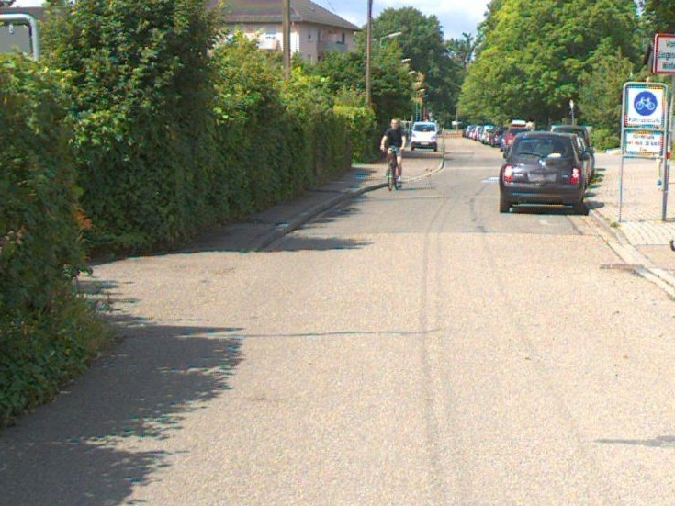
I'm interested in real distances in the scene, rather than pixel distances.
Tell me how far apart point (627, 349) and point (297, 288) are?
4577mm

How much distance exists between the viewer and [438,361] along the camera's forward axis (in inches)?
397

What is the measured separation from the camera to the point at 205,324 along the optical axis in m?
11.8

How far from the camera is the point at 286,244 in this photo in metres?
20.5

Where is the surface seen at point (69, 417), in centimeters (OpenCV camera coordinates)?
(-140, 81, 806)

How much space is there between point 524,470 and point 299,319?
213 inches

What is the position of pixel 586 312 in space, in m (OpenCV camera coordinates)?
(2.19, 0.51, 12.99)

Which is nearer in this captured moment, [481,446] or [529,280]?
[481,446]

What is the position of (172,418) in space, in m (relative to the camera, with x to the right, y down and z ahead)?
(-0.87, 0.83, 8.12)

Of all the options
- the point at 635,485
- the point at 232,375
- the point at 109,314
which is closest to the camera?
the point at 635,485

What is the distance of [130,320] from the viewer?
12.1 m

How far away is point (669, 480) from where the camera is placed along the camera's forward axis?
6.72 metres

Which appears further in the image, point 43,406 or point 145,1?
point 145,1

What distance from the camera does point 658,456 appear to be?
23.4ft

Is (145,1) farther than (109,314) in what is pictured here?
Yes

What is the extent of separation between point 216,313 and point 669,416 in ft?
16.9

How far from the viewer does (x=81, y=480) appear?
266 inches

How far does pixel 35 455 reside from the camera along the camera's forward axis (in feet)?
23.4

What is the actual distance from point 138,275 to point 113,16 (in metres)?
3.88

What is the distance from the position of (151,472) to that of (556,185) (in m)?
21.8

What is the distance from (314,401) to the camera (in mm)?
8542

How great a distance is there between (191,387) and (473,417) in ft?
5.88

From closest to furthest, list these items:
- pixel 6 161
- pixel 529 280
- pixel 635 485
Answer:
pixel 635 485, pixel 6 161, pixel 529 280
